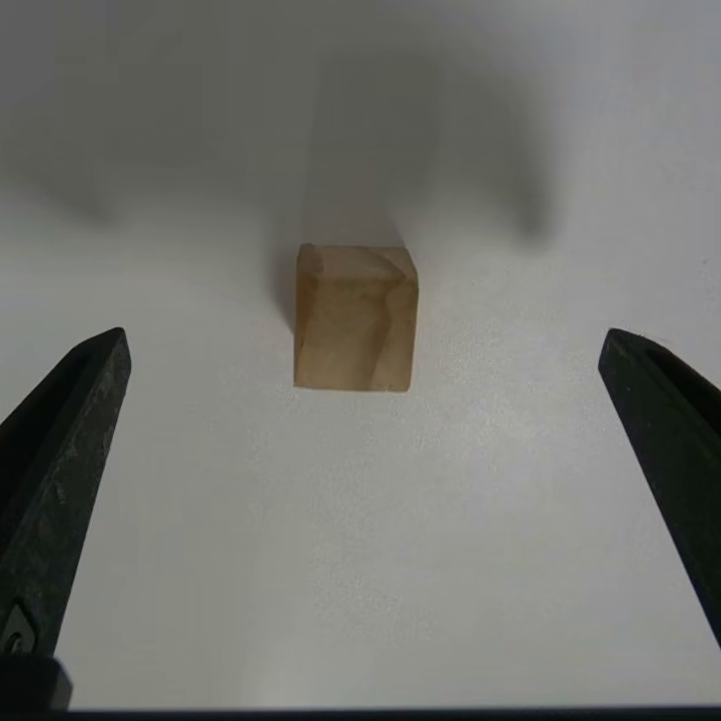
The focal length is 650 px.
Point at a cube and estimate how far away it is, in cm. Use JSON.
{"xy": [357, 281], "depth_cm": 13.0}
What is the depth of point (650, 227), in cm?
15.0
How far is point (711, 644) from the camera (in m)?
0.206
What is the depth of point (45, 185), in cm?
15.1
